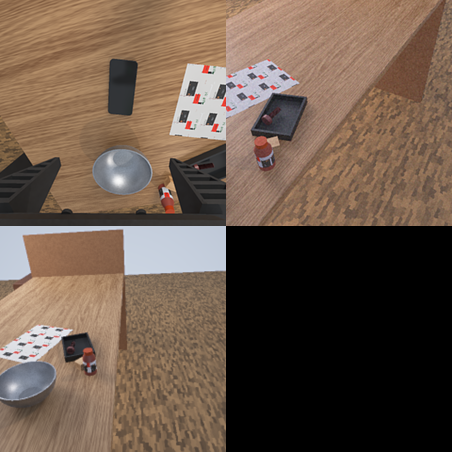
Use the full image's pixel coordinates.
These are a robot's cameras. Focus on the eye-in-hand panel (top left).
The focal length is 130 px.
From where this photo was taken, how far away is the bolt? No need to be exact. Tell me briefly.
About 0.43 metres from the camera.
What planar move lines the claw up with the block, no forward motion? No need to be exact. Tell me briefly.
Correction is 0.16 metres to the right and 0.31 metres down.
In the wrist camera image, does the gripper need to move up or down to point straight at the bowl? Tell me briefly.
Shift down.
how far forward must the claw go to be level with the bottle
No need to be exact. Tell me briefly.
The bottle is 0.21 metres ahead.
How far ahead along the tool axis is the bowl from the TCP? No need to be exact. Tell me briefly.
The bowl: 0.27 metres.
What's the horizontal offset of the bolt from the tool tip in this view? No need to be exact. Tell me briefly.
About 0.27 metres to the right, I think.
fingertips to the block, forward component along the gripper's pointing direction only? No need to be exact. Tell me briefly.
About 0.24 metres along the axis.
